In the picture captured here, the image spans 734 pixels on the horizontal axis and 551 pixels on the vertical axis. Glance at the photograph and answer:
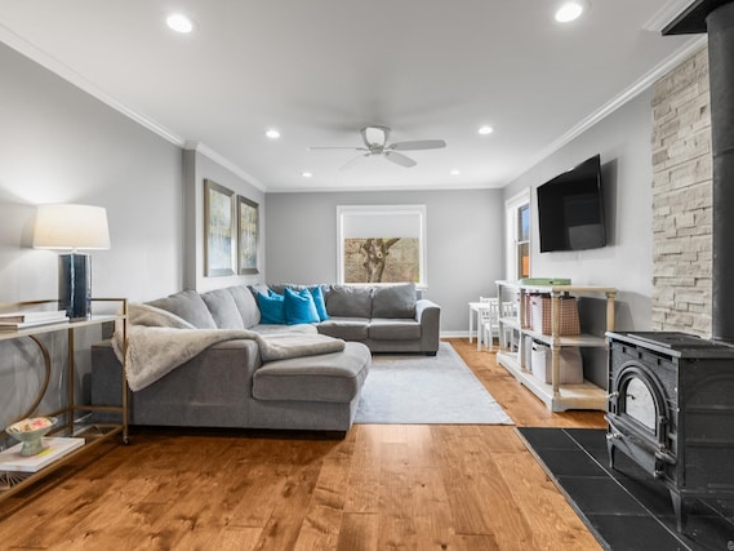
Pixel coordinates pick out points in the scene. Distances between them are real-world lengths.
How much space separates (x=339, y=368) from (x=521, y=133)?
2.91 metres

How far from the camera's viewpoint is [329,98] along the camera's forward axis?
2982 mm

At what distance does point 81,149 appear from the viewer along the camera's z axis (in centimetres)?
274

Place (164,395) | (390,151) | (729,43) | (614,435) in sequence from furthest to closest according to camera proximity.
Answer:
(390,151)
(164,395)
(614,435)
(729,43)

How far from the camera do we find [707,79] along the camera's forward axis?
2277 millimetres

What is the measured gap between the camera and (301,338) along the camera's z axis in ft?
10.6

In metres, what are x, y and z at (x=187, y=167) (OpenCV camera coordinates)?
(-1.84, -1.11, 4.09)

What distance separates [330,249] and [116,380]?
406 cm

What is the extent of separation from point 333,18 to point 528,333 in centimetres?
294

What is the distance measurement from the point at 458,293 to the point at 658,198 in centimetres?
375

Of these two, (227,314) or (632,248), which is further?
(227,314)

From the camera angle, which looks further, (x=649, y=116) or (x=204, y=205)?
(x=204, y=205)

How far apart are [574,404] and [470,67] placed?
2548 mm

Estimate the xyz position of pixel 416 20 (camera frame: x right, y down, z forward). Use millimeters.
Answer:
(254, -1329, 2071)

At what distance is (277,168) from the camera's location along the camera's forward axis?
5.06 metres

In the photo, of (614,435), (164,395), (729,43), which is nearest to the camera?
(729,43)

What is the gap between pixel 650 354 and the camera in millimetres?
1870

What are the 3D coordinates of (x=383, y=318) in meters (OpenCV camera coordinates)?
(0.23, 0.58, 5.46)

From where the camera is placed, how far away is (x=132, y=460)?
2.31m

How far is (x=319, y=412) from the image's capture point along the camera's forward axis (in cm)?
257

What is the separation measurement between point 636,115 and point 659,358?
203 centimetres

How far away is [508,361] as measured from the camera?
4.21 meters

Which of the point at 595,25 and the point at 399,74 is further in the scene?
the point at 399,74
